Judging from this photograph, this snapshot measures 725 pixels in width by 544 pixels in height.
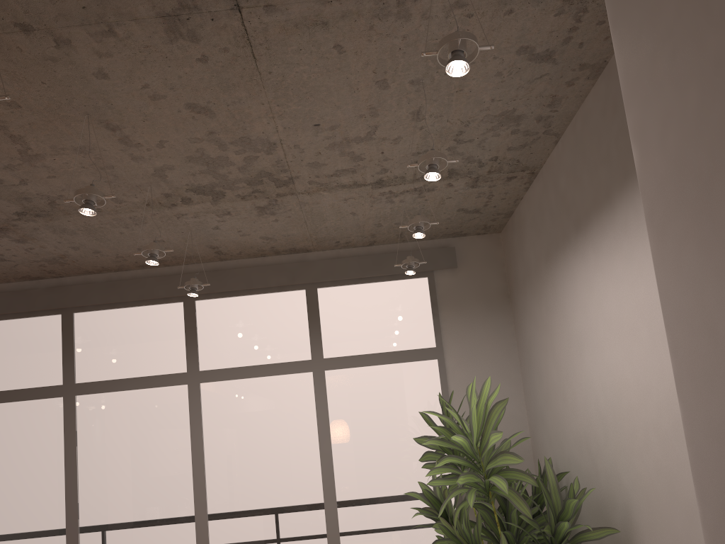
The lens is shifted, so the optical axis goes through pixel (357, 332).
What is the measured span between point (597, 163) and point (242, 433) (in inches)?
129

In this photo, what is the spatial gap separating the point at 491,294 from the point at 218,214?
90.3 inches

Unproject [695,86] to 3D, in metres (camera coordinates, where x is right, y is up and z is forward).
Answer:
(0.50, 0.37, 0.93)

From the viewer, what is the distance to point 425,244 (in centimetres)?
523

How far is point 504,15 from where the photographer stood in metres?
2.45

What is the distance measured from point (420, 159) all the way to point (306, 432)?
2.82 metres

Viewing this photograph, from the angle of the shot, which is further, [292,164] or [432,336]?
[432,336]

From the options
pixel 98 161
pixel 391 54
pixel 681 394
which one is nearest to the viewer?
pixel 681 394

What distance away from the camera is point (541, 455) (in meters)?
4.66

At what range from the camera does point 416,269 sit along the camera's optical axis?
515cm

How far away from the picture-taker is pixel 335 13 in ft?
7.68

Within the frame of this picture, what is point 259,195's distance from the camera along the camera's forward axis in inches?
156

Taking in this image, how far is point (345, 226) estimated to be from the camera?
469 cm

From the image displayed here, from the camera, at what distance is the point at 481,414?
3409 mm

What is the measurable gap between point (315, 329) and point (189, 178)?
1.86 meters

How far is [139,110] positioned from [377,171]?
145cm

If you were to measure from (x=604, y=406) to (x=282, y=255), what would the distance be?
2.93 m

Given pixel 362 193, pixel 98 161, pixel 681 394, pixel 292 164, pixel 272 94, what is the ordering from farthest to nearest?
pixel 362 193 > pixel 292 164 > pixel 98 161 > pixel 272 94 > pixel 681 394

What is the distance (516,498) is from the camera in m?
3.22

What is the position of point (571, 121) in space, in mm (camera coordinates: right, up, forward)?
(1154, 1143, 3382)

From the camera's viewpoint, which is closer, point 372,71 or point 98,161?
point 372,71

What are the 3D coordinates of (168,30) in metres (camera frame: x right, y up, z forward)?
(-0.71, 1.13, 2.34)

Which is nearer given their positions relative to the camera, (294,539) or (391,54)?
(391,54)
